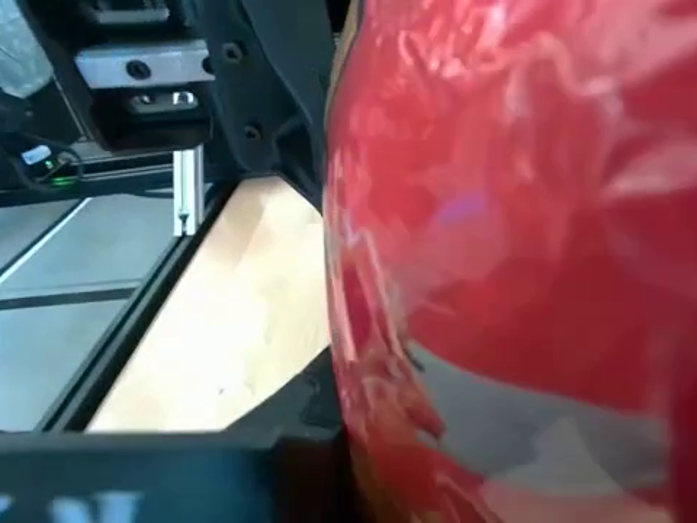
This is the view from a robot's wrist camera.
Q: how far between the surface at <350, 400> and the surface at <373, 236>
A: Roughly 1 inch.
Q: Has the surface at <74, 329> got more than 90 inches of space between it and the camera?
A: No.
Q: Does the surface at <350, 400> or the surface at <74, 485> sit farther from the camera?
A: The surface at <350, 400>, I'd say.
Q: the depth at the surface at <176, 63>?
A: The surface at <176, 63> sits about 5 inches away.
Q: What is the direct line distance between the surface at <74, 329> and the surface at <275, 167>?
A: Somewhere around 63 inches.
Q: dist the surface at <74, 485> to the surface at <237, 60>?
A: About 4 inches, straight-line.
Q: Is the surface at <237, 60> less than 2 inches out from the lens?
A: No.
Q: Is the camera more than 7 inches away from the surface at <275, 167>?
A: No.
